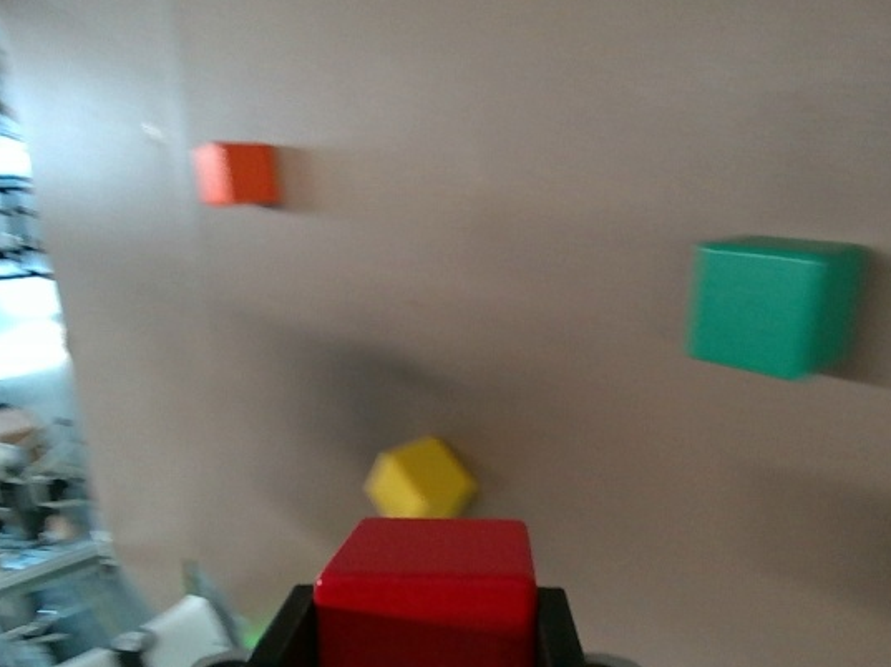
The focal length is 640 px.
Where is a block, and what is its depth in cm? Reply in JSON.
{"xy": [775, 299], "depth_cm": 24.3}
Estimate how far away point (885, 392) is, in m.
0.27
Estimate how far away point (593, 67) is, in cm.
33.2
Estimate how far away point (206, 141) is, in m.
0.67
